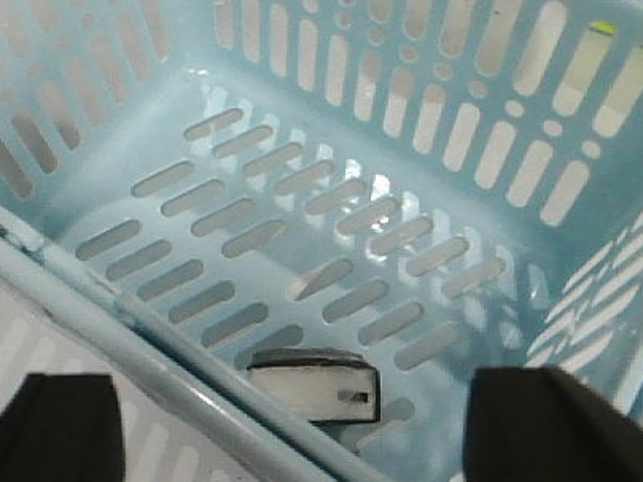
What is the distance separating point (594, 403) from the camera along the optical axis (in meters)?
0.101

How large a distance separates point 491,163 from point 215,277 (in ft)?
0.509

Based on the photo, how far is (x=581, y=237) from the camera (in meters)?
0.392

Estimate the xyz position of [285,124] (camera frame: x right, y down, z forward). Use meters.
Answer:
(-0.021, -0.069, 0.461)

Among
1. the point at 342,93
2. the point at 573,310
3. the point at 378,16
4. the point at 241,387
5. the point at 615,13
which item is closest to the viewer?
the point at 241,387

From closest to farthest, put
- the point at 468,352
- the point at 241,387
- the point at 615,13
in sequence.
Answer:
the point at 241,387 → the point at 615,13 → the point at 468,352

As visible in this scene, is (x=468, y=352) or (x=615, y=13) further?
(x=468, y=352)

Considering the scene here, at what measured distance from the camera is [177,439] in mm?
387

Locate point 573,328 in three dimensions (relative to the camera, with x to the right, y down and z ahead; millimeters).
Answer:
(100, 34, 320)

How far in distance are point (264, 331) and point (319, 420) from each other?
9.1 centimetres

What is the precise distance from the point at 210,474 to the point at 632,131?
0.245 m

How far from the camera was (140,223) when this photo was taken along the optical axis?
430 mm

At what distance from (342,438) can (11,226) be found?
209mm

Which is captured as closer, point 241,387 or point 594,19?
point 241,387

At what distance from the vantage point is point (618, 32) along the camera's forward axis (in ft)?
0.999

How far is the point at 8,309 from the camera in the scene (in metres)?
0.414

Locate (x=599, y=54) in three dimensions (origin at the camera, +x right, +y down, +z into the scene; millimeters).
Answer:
(110, -74, 318)

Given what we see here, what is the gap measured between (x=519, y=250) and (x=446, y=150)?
0.221ft

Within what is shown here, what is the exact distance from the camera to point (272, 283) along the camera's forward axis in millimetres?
417

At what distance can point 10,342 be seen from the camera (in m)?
0.406

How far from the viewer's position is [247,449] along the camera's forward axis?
8.05 inches

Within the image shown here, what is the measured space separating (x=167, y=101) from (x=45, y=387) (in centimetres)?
37.8

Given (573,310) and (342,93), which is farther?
(342,93)
